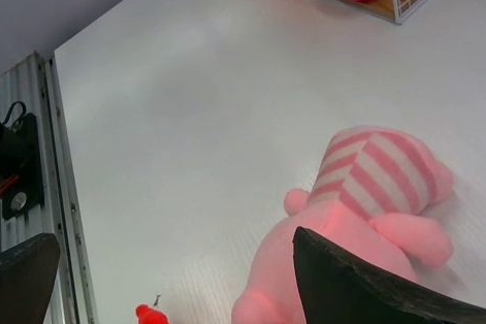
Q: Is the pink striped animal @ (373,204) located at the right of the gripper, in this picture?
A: yes
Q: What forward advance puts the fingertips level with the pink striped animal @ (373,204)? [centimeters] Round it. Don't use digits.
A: nine centimetres
